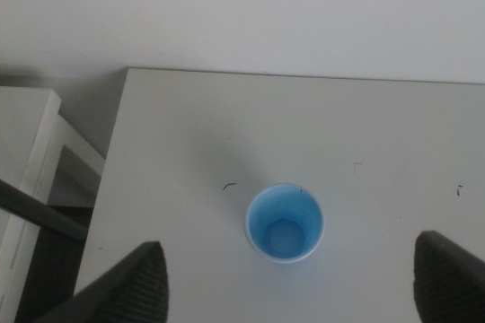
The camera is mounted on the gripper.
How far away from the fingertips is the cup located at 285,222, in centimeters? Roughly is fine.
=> approximately 33 centimeters
